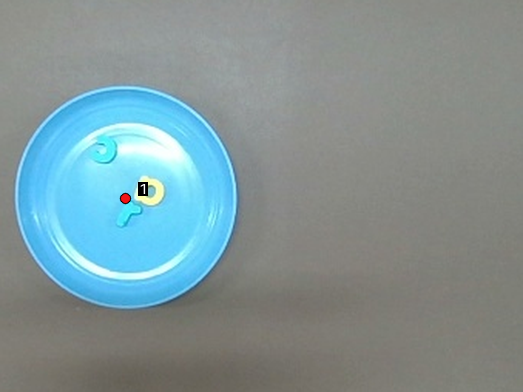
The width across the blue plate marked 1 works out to 8 inches.
